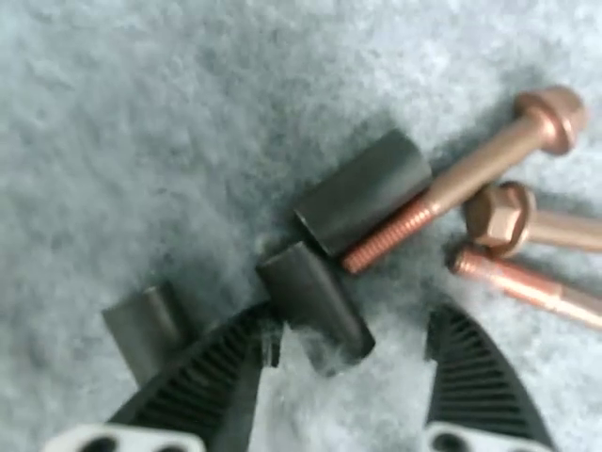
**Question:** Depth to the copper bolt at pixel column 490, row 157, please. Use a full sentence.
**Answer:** Relative to the camera, the copper bolt at pixel column 490, row 157 sits at a depth of 12.0 centimetres.

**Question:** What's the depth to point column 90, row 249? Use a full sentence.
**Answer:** The depth of point column 90, row 249 is 11.4 centimetres.

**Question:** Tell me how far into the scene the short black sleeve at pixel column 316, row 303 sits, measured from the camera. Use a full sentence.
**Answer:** The short black sleeve at pixel column 316, row 303 is at a depth of 11.8 centimetres.

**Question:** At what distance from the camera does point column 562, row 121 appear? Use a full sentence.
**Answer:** Point column 562, row 121 sits 11.9 centimetres from the camera.

